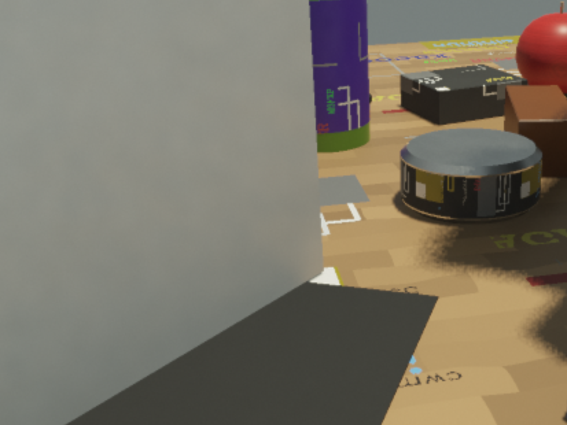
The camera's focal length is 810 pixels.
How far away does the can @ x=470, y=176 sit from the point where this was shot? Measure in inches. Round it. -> Roughly 17 inches
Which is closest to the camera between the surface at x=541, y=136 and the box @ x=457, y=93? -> The surface at x=541, y=136
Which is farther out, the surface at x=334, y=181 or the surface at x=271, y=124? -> The surface at x=334, y=181
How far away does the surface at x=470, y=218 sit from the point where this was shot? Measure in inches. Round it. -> Roughly 18 inches
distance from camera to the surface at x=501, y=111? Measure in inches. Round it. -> Roughly 26 inches
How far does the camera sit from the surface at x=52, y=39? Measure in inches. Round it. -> Roughly 11 inches
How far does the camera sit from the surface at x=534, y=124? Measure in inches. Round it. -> Roughly 20 inches
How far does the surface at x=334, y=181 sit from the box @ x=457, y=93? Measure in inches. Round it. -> Roughly 7 inches
